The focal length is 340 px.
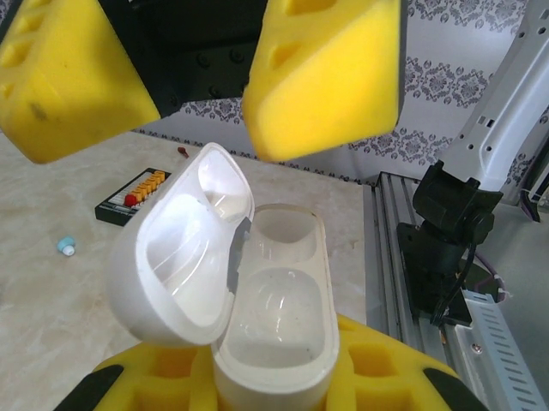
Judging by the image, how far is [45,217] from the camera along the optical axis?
45.6 cm

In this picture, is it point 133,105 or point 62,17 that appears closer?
point 62,17

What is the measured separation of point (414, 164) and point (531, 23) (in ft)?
1.364

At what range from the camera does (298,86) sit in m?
0.062

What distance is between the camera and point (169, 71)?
151 millimetres

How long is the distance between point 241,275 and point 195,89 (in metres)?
0.113

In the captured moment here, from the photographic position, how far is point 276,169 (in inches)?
26.86

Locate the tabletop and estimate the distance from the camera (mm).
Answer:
[51, 300], 346 mm

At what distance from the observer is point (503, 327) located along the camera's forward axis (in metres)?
0.404

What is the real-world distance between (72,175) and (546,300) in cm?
73.8

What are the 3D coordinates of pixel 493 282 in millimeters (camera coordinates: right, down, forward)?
(317, 104, 471)

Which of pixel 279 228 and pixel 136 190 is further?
pixel 136 190

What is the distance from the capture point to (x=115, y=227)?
1.510 feet

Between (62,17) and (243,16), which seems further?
(243,16)

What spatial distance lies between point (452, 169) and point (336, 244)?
18.7 cm

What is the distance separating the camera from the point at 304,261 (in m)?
0.075

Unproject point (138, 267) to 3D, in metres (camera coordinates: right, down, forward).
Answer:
(-0.018, 0.008, 0.046)

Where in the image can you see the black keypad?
(138, 195)

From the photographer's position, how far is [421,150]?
70.8 cm

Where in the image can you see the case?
[274,325]
